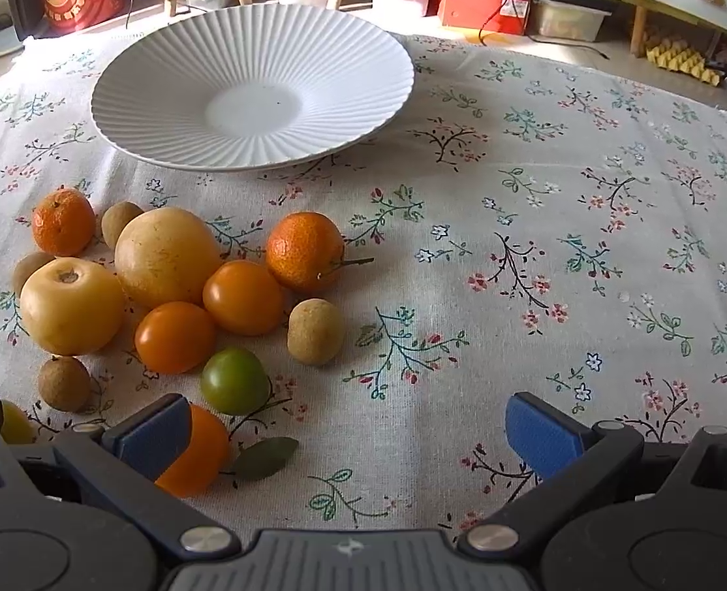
[request] Could you estimate how far the spot at pixel (710,82) is from the camera? Round it.
[reply] about 110 centimeters
[request] Work out how far the spot at pixel (247,230) is from the camera's viewpoint. Round it.
[reply] about 25 centimeters
[request] Estimate the camera's range to the spot at pixel (40,108). Round it.
[reply] about 31 centimeters
[request] Depth reading at the spot at pixel (720,53)? Round it.
[reply] about 113 centimeters
[request] Can you tell me which is farther away, the spot at pixel (345,312) or the spot at pixel (466,99)?
[reply] the spot at pixel (466,99)
